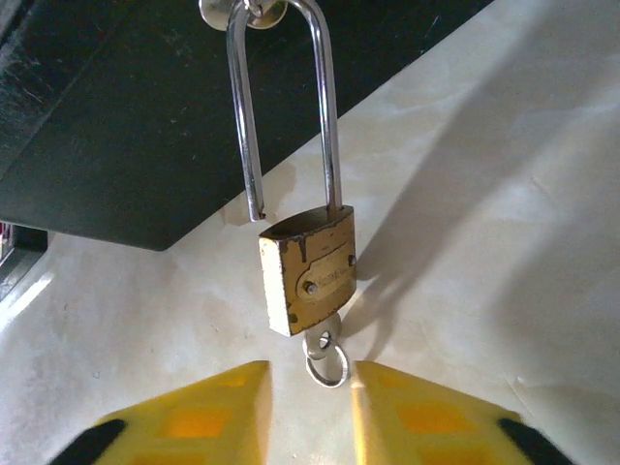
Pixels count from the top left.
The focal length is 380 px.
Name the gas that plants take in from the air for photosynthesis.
carbon dioxide
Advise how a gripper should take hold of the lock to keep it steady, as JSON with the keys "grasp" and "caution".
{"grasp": "close the jaws on opposite sides of the lock's body", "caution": "avoid knocking or bending the key sticking out of the bottom"}
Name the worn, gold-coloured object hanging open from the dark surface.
a padlock
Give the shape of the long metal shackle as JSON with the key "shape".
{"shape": "U-shaped"}
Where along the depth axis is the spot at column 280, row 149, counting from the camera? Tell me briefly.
I'd estimate 13.8 cm.
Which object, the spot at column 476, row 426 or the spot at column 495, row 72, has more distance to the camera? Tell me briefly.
Probably the spot at column 495, row 72.
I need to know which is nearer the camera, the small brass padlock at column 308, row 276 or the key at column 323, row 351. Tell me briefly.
The small brass padlock, I think.
